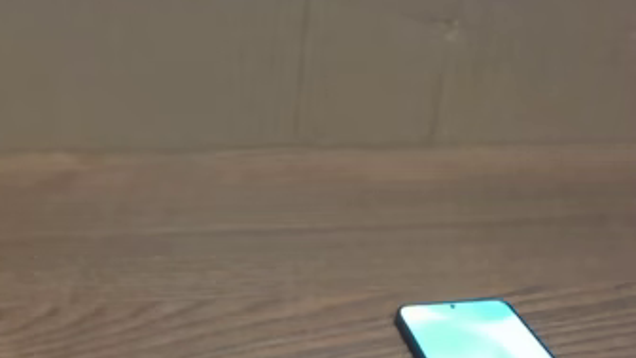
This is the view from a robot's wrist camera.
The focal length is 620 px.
[request] At what distance from the camera does the surface at (180, 245) appear? A rough figure will do.
[reply] The surface at (180, 245) sits about 45cm away.
[request] how far is it the surface at (275, 152) to the surface at (368, 116)
A rough figure will do.
[reply] Somewhere around 10cm.
[request] Does the surface at (368, 116) fall at a range of less than 100cm from the camera? Answer yes or no.
[reply] yes
[request] What distance is the surface at (275, 152) from the camera at? A rough figure will do.
[reply] It's roughly 63cm from the lens.
